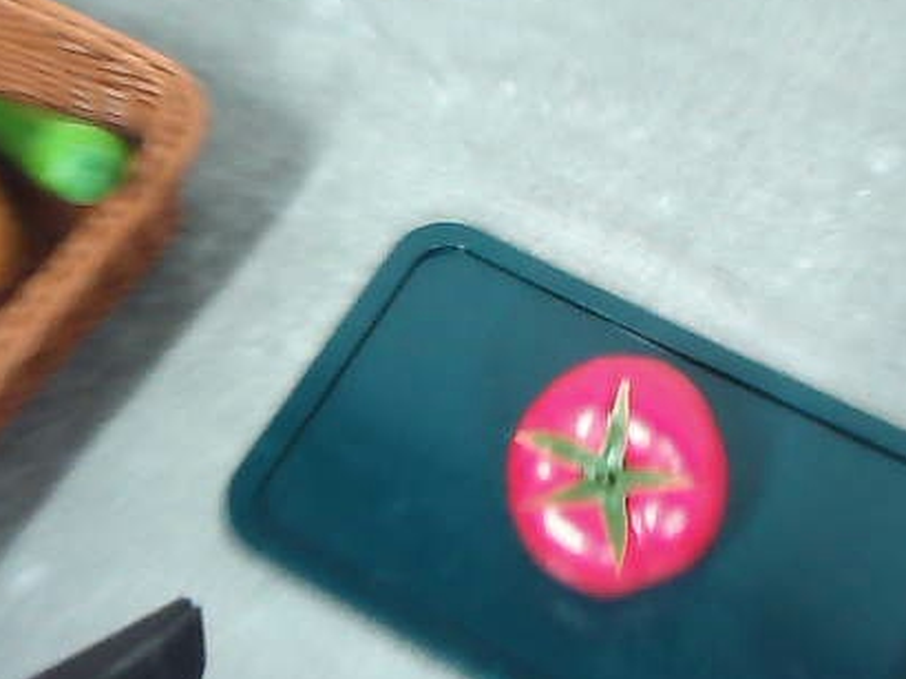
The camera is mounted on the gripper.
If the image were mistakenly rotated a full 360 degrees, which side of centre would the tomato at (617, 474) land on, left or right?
right
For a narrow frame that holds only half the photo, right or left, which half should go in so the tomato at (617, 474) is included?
right
